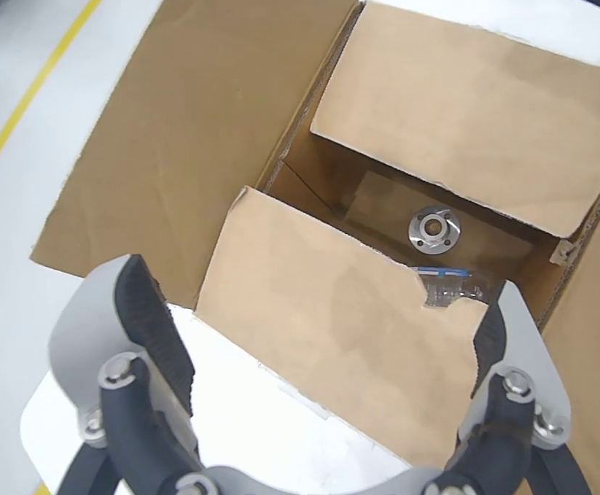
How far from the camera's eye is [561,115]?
0.745 feet

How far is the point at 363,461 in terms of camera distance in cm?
37.2

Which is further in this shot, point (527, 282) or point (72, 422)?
point (72, 422)

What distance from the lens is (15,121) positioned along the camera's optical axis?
5.852 ft

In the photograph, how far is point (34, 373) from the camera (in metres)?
1.404

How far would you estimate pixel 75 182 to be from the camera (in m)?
0.234

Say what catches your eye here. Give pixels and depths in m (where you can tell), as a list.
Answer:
- clear plastic bottle [450, 287]
- round metal flange [433, 229]: 0.386 m

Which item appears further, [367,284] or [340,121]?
[340,121]

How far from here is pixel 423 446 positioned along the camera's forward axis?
21.1 cm

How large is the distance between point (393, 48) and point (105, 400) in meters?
0.309

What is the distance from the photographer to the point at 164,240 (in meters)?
0.274

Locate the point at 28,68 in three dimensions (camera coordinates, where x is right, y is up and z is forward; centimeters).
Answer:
(-140.8, 93.1, 184.4)

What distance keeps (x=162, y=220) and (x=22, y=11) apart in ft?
8.643

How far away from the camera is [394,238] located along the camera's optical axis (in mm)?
407

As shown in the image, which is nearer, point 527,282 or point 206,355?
point 527,282

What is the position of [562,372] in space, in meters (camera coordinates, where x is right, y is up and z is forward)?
(0.154, -0.073, 0.185)

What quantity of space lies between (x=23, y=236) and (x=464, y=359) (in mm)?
1927

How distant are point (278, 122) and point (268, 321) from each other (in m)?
0.163
